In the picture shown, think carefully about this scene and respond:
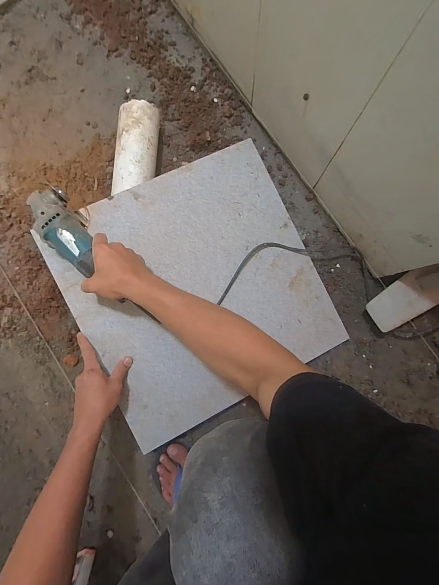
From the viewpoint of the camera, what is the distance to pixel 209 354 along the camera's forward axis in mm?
356

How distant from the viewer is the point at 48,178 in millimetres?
659

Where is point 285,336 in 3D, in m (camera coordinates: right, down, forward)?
(0.142, 0.094, 0.569)

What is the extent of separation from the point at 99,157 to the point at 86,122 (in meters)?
0.103

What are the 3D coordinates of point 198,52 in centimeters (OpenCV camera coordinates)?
(-5.3, -61.6, 67.5)

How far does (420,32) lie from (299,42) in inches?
8.30

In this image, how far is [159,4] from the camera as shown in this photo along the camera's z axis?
27.24 inches

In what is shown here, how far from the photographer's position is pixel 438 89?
274 mm

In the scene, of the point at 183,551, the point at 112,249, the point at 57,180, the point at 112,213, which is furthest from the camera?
the point at 57,180

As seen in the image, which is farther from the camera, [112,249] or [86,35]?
[86,35]

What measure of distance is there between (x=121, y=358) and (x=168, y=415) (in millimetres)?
148

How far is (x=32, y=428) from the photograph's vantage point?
2.052 feet

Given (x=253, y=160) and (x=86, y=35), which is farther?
(x=86, y=35)

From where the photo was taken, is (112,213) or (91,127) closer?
(112,213)

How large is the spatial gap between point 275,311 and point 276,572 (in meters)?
0.441

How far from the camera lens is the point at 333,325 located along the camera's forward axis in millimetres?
583

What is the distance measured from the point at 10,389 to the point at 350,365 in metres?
0.801

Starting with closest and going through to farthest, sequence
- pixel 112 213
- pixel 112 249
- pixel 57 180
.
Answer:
pixel 112 249
pixel 112 213
pixel 57 180

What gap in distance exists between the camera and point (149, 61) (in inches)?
26.48

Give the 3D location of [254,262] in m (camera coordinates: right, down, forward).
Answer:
(0.076, -0.065, 0.569)

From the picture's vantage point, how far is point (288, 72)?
0.459 meters

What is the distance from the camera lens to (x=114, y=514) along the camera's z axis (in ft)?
1.977

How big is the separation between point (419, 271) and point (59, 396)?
2.733 ft
